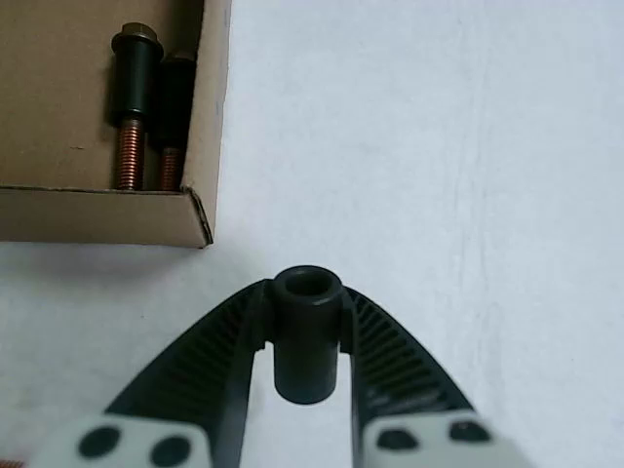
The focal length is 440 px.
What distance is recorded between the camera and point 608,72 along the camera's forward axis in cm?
22.8

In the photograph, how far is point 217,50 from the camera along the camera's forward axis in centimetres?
15.3

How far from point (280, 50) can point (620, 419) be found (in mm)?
215

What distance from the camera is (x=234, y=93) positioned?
0.653 feet

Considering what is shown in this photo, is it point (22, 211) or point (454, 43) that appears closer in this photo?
point (22, 211)

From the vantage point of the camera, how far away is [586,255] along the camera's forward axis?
0.641 ft

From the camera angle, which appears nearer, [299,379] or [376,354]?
[376,354]

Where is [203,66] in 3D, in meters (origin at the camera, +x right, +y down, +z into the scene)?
(-0.033, -0.052, 0.140)

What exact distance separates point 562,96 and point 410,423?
205mm

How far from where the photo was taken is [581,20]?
0.776 feet

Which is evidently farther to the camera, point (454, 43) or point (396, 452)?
point (454, 43)

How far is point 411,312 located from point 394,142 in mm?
77

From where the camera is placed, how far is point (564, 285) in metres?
0.19

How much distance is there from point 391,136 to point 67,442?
0.560 feet

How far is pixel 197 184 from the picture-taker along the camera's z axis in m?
0.14

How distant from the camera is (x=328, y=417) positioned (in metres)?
0.16

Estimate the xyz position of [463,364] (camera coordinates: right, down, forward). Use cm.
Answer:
(6.1, 5.3, 17.5)
